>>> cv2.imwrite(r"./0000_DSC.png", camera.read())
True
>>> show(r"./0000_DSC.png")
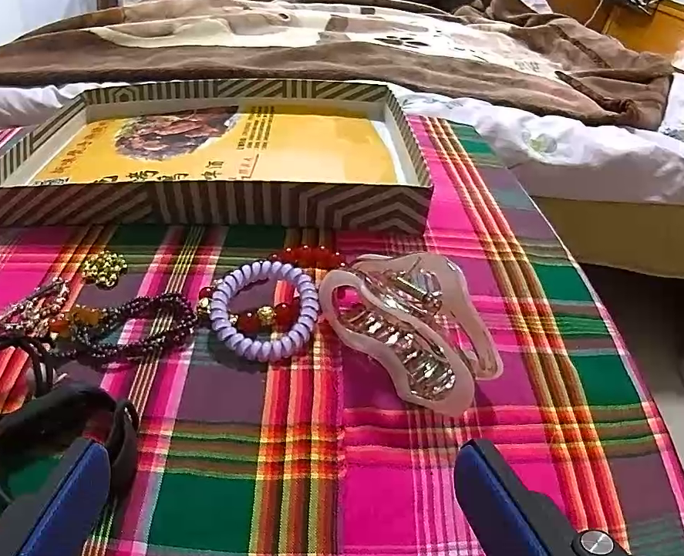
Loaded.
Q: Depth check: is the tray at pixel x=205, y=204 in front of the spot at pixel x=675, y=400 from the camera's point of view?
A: Yes.
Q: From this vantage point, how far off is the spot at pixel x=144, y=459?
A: Around 16.6 cm.
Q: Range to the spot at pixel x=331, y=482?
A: Around 16.9 cm.
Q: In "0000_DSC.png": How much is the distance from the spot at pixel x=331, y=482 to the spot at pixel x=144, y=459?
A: Around 7.5 cm.
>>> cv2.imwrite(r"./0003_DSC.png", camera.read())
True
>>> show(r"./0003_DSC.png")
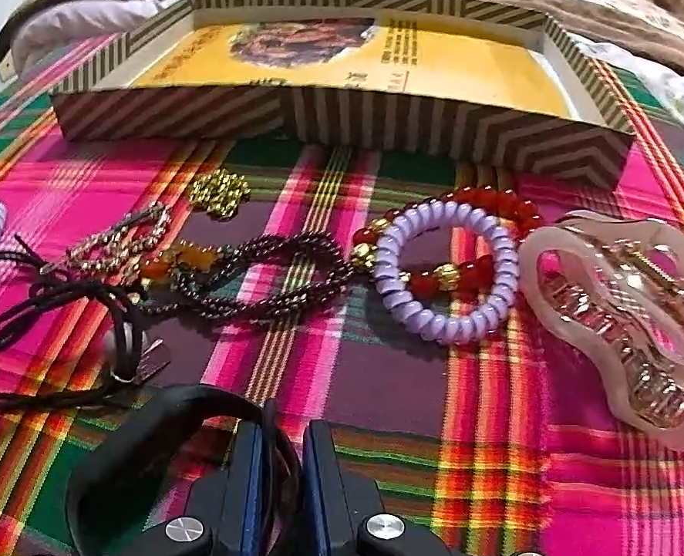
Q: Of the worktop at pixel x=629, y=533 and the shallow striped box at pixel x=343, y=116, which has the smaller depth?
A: The worktop.
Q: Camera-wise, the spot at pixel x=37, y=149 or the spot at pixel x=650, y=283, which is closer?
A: The spot at pixel x=650, y=283.
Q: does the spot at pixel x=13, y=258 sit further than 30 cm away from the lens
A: No.
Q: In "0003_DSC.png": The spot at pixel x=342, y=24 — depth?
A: Around 37.4 cm.
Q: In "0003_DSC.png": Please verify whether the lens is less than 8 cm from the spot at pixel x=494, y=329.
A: No.
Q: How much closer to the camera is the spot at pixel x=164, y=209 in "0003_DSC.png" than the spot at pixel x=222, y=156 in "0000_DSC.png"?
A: 17.6 cm.
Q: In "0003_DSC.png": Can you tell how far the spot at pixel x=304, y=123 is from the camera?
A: Around 22.7 cm.
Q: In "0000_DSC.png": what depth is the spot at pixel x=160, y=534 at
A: Around 14.3 cm.
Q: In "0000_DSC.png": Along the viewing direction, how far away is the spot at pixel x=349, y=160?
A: Around 38.3 cm.
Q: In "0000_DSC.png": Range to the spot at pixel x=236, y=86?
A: Around 45.7 cm.
